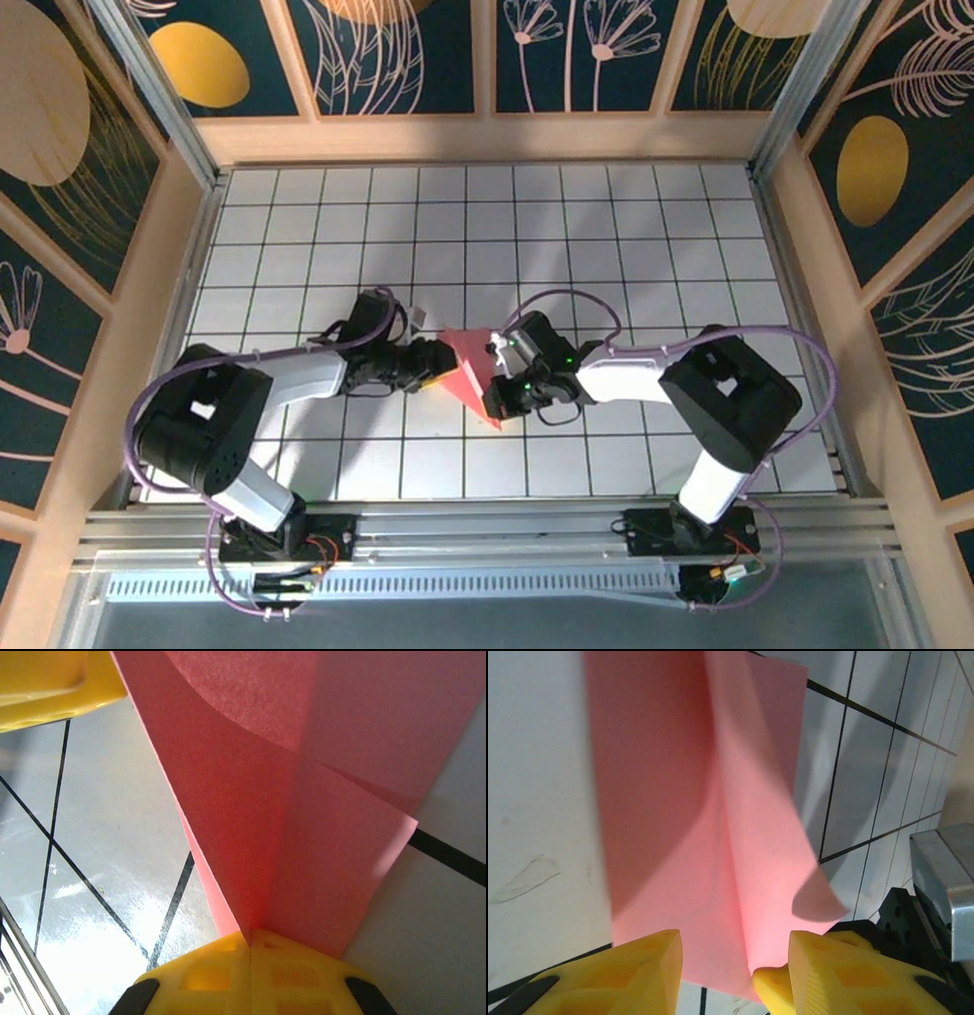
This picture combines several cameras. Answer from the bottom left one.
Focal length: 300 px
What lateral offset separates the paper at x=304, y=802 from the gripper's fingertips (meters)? 0.014 meters right.
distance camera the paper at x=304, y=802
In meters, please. 0.079 meters.
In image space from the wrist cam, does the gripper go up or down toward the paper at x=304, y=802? Up.
